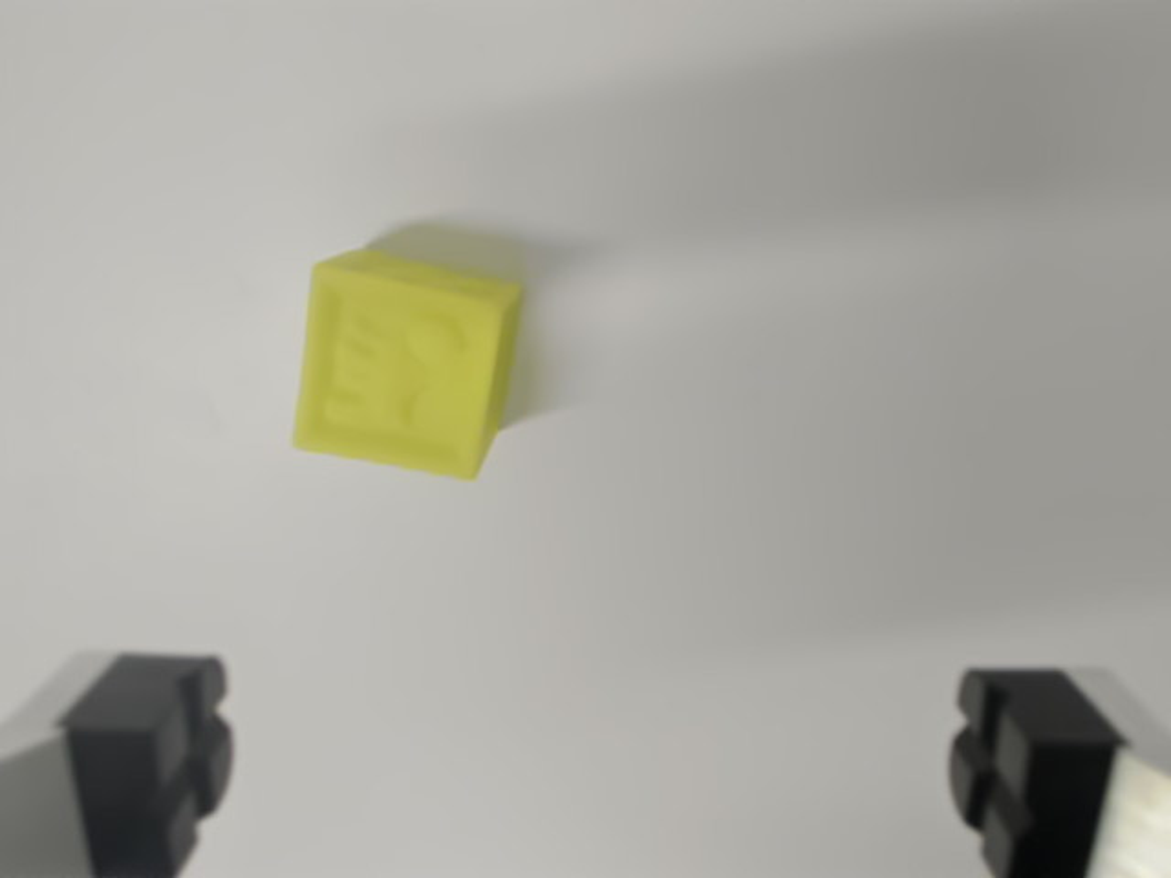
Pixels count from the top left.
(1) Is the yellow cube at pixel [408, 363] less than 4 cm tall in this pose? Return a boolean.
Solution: False
